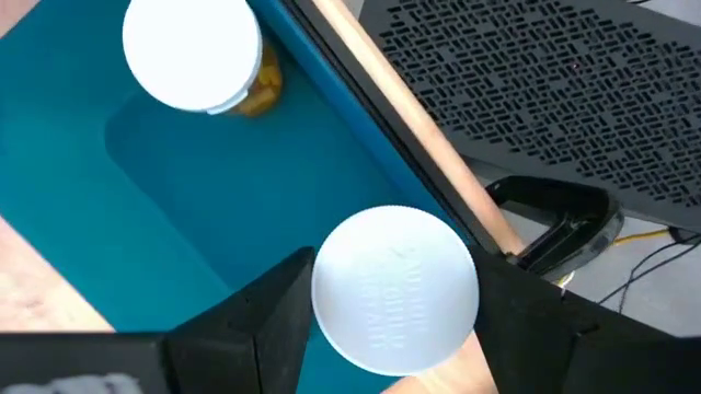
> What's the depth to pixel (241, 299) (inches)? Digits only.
3
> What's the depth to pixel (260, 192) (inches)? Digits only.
8
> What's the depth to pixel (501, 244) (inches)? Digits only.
8
